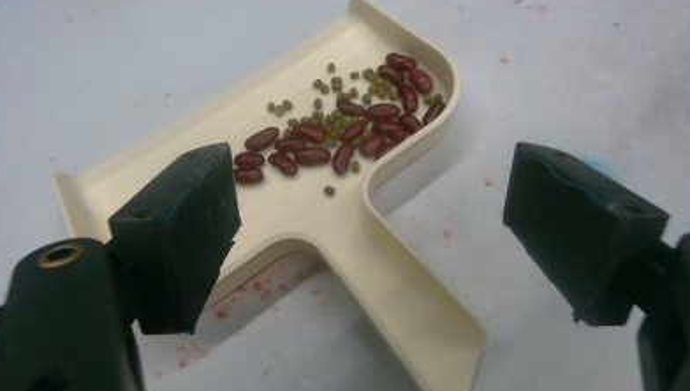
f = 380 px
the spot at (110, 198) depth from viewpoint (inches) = 7.3
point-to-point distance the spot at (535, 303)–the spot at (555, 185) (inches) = 2.6
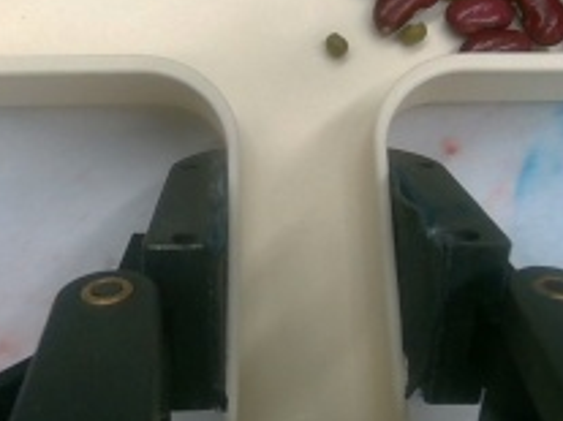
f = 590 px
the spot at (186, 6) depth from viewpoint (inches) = 4.4
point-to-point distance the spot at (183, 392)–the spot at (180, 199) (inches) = 1.0
